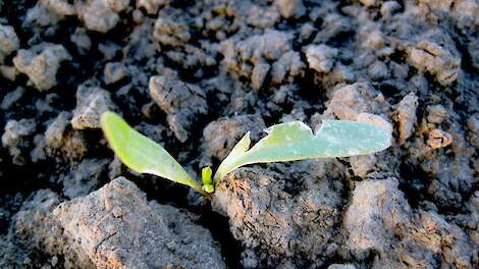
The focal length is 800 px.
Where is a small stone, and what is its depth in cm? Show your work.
Pixel: (42, 63)
Endpoints: (20, 71), (68, 54)
Size in the image = √((68 - 20)² + (71 - 54)²) = 51 px
Actual size ≈ 1.0 cm
Distance from the camera = focal length × actual size / size in the image = 800 × 1.0 / 51 = 15.7 cm
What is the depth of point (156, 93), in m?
0.15
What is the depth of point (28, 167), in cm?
15.1
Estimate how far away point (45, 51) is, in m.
0.16
